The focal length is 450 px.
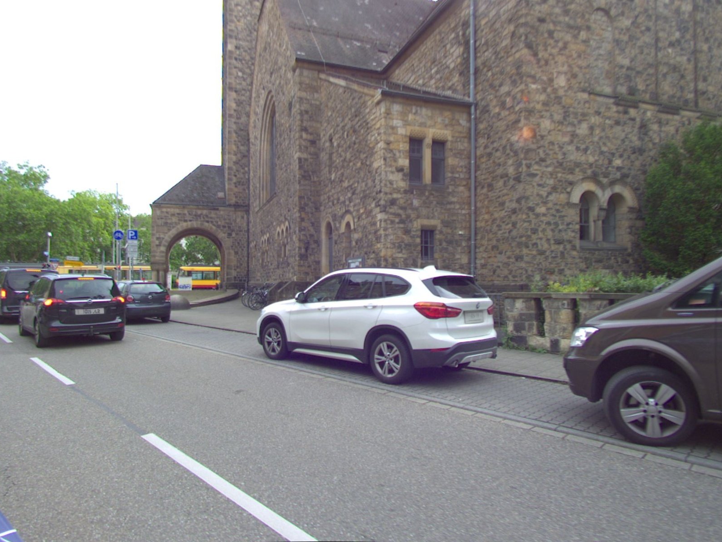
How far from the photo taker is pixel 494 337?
6565mm

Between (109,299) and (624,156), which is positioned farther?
(624,156)

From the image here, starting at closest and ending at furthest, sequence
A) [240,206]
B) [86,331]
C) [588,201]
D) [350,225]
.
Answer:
[86,331]
[588,201]
[350,225]
[240,206]

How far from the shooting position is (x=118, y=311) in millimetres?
10033

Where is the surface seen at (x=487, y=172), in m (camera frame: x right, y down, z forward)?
(3.84, -2.93, 14.08)

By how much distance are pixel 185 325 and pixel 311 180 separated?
8395mm

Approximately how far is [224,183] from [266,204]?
1097 centimetres

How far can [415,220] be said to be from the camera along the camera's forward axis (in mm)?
14005

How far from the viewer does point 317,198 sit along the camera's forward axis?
19.7 meters

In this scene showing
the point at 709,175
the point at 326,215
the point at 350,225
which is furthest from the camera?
the point at 326,215

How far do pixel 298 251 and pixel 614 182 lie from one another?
38.3 ft

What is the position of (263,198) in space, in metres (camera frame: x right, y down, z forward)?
(-6.63, -4.76, 30.29)

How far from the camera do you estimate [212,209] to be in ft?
109

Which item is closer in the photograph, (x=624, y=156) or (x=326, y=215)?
(x=624, y=156)

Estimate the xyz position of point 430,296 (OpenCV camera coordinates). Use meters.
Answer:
(0.89, 0.33, 5.93)

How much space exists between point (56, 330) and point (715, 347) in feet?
35.1

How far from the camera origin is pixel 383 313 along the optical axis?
623 cm

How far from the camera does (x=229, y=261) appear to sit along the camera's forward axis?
1329 inches

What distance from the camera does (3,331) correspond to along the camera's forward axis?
1286 cm

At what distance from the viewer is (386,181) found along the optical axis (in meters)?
13.7

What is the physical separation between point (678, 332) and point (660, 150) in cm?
1318

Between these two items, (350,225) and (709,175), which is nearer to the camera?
(709,175)

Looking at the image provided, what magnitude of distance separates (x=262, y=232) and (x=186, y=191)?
9883 millimetres
